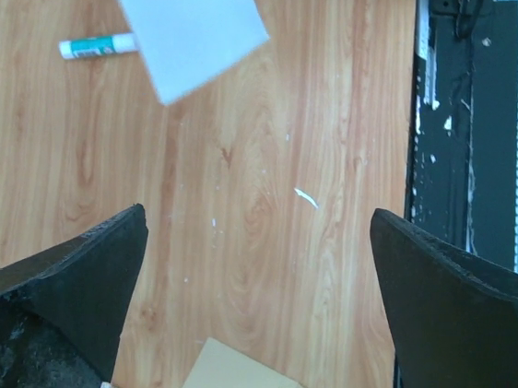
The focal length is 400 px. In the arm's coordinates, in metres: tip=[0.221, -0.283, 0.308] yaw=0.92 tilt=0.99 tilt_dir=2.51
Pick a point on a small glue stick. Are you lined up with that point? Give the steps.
Small glue stick: pixel (89, 47)
Going straight down, the gripper lands at: (266, 211)
Error right in the picture ≈ -0.193 m
Error up in the picture ≈ 0.177 m
Picture right, in the arm's axes = (cos(yaw), sin(yaw)) = (cos(0.92), sin(0.92)) = (0.606, 0.796)
Picture up, in the arm's axes = (-sin(yaw), cos(yaw)) = (-0.796, 0.606)
Move = error right · picture right + error up · picture up = -0.193 · (0.606, 0.796) + 0.177 · (-0.796, 0.606) = (-0.258, -0.046) m
Target = tip + move = (0.221, -0.283) + (-0.258, -0.046) = (-0.037, -0.329) m
Distance to move = √((-0.258)² + (-0.046)²) = 0.262 m
Lined up (within 0.02 m)? 0.262 ≥ 0.02, so no
